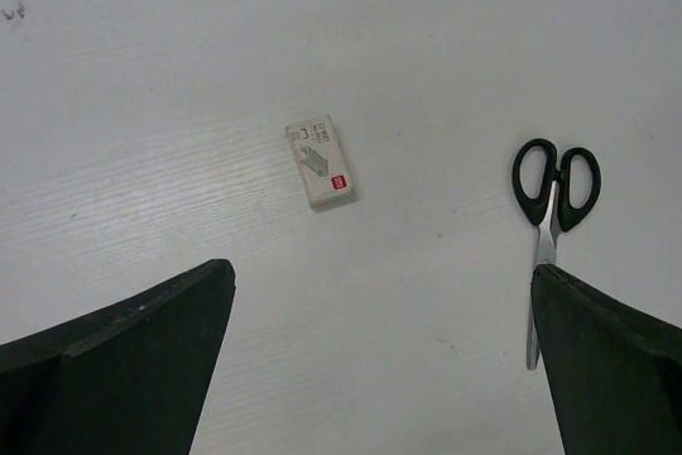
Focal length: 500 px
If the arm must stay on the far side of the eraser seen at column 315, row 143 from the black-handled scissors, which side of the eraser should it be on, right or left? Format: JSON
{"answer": "left"}
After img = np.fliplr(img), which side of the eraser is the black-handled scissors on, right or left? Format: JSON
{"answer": "left"}
